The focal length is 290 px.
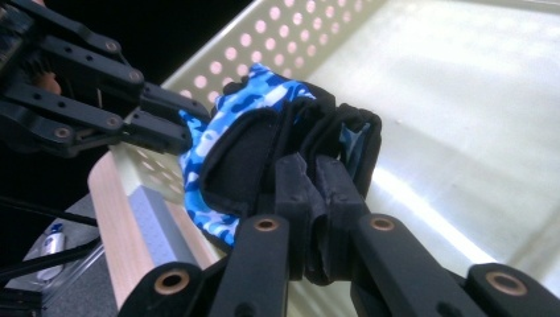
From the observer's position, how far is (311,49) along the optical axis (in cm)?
24.7

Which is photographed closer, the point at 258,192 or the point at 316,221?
the point at 316,221

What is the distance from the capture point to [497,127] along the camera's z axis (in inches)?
6.71

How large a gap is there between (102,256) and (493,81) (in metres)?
1.40

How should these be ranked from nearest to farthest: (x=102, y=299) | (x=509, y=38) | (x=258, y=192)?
1. (x=258, y=192)
2. (x=509, y=38)
3. (x=102, y=299)

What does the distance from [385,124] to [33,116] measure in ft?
0.67

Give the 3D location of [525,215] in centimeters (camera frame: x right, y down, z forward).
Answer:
(12.3, 2.9, 14.3)

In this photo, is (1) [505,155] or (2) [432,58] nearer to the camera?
(1) [505,155]

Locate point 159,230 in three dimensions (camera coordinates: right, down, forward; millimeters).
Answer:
(-54, 32, 128)

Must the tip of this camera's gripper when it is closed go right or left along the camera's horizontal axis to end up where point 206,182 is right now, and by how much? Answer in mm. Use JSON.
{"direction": "left", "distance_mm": 38}

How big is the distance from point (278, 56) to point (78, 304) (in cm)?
136.6

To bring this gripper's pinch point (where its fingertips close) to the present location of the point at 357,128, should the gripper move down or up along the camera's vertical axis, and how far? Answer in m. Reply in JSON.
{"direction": "up", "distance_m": 0.017}

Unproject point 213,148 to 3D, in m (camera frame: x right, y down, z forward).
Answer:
(-0.030, -0.004, 0.129)

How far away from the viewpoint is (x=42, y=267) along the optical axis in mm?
1097

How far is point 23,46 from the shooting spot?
0.14 m

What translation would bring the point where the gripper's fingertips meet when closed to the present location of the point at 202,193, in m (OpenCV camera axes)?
(-0.039, 0.007, 0.001)

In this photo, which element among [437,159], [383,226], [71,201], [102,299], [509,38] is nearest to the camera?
[383,226]

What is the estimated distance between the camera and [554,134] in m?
0.16

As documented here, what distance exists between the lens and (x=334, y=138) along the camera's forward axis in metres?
0.10

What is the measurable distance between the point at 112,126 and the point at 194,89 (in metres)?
0.07

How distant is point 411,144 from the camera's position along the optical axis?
0.617ft

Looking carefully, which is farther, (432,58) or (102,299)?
(102,299)

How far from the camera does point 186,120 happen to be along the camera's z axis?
0.560 ft

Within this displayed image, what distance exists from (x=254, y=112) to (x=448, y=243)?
122 mm

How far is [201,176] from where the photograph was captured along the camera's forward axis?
0.12 m

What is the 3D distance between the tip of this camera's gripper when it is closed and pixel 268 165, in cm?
1.6

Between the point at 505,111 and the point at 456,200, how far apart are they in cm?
6.6
